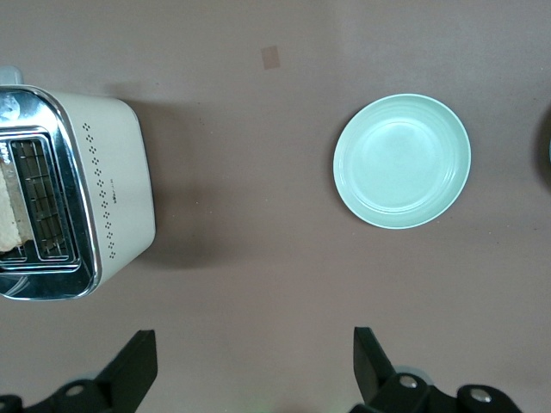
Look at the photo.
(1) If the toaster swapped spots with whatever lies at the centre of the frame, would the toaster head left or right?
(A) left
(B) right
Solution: (B)
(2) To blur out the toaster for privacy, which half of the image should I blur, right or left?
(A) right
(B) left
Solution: (B)
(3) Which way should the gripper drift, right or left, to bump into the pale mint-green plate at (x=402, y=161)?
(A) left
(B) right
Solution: (B)
